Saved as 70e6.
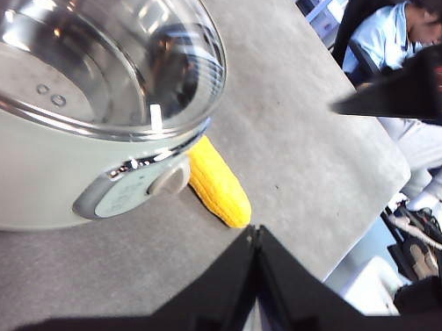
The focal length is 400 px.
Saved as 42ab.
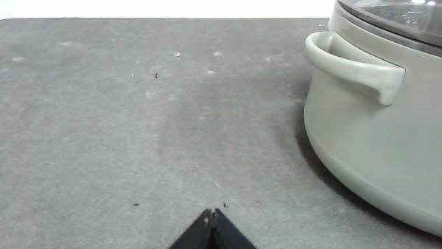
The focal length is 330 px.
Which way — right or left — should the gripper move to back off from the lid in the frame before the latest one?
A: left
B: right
B
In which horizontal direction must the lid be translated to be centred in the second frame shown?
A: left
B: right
A
